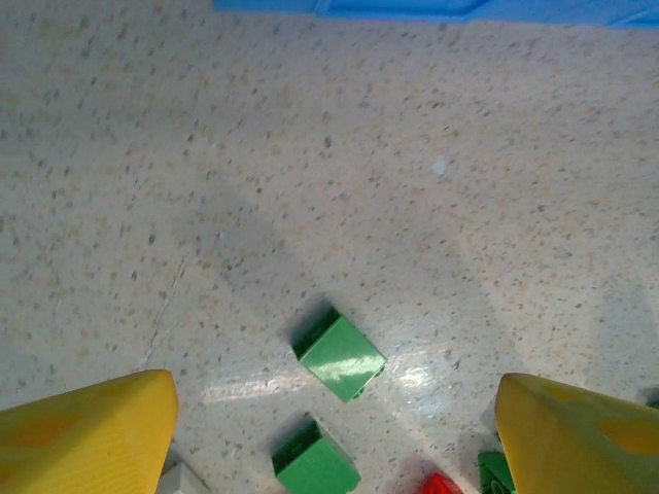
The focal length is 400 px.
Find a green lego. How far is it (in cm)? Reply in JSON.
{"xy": [337, 354], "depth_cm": 20.2}
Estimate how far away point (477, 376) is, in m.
0.247
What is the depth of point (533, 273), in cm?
24.5
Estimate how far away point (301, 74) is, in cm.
18.9
